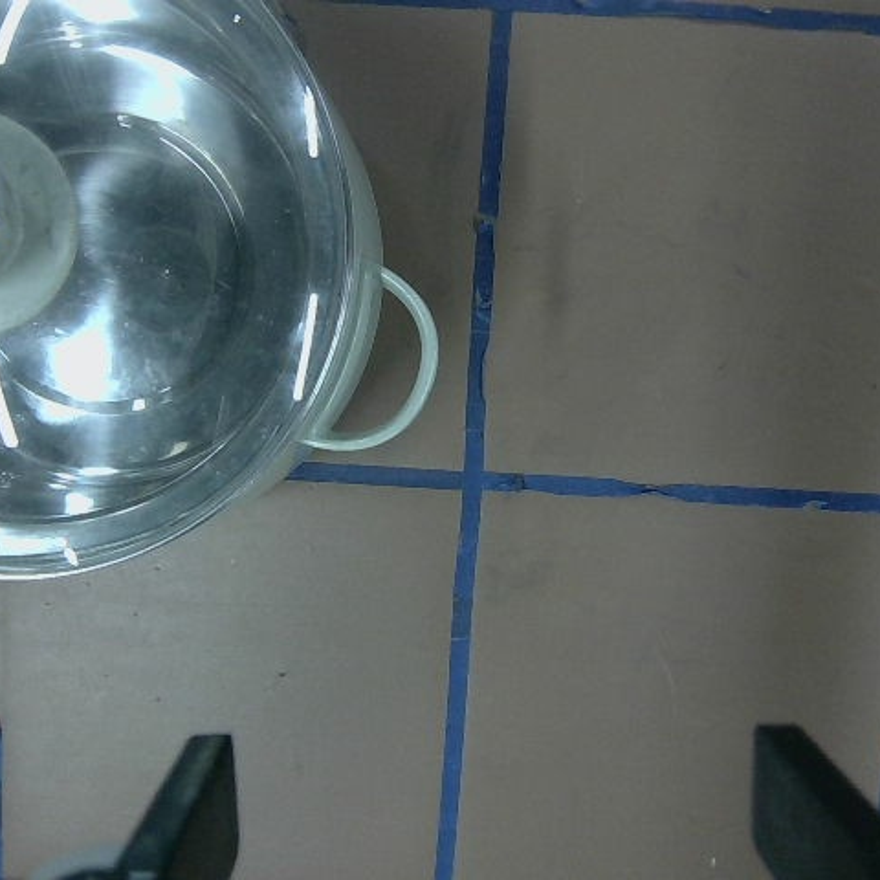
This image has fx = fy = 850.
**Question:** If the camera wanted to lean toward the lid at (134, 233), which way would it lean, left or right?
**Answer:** left

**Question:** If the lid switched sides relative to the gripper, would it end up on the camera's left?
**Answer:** no

